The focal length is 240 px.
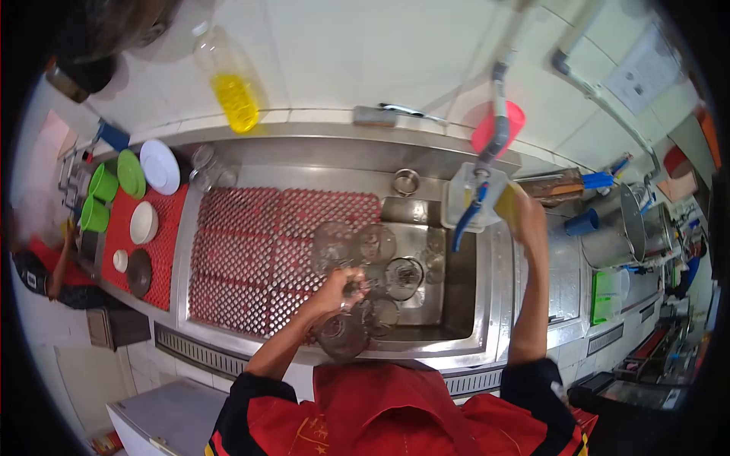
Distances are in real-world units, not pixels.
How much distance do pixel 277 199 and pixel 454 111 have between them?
1.747ft

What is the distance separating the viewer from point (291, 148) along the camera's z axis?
0.582 m

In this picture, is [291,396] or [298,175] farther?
[298,175]

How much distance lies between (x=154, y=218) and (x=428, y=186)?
3.103 feet

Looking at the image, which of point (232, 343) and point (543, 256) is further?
point (232, 343)

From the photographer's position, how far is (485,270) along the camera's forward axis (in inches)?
24.19

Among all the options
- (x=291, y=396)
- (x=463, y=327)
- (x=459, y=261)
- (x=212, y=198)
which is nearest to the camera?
(x=291, y=396)

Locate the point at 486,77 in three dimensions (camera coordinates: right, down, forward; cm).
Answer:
(24.7, -31.1, 37.0)

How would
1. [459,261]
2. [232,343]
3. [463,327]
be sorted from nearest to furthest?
1. [232,343]
2. [463,327]
3. [459,261]

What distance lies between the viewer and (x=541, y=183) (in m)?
0.620

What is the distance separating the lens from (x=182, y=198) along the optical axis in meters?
0.604

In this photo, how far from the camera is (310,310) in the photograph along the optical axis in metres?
0.414

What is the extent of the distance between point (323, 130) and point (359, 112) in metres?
0.098

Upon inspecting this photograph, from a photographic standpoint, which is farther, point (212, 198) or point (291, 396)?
point (212, 198)

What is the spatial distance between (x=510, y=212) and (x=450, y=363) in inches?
17.43

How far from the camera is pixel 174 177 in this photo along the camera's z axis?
548mm

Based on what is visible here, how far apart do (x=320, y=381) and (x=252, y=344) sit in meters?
0.249

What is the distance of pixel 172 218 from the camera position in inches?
23.25

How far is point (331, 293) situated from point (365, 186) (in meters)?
0.332

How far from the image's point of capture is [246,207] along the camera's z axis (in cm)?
62.2

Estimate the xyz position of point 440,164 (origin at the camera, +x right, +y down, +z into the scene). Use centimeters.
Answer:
(20.4, -17.4, 62.0)

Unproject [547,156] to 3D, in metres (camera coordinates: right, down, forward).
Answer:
(0.551, -0.217, 0.540)

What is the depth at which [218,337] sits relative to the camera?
534 mm
